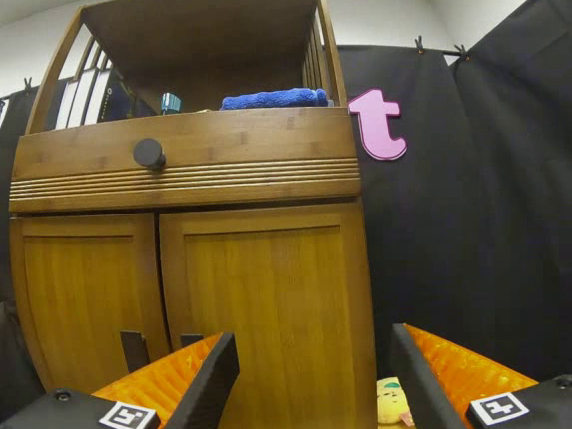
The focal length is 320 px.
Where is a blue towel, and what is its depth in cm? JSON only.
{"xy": [274, 100], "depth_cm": 45.9}
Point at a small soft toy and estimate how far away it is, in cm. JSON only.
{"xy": [390, 403], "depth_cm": 59.1}
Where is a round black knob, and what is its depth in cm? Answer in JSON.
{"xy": [150, 153], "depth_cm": 35.5}
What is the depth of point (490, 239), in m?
0.958
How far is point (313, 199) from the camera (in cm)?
41.8
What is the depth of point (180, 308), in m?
0.364
